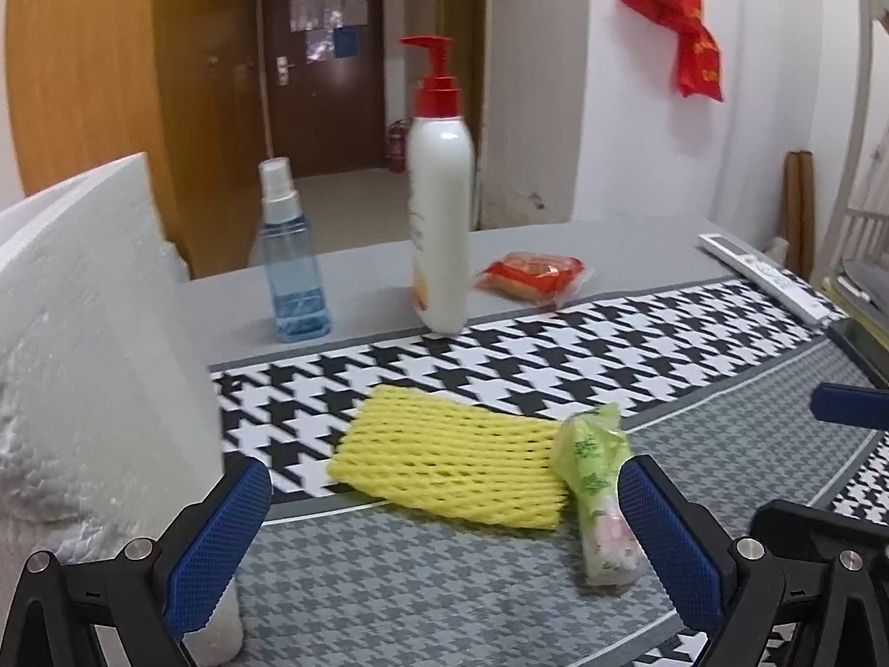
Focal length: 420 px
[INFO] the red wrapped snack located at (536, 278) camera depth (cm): 32.5
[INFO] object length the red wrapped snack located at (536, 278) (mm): 81
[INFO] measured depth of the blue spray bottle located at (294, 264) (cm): 26.4
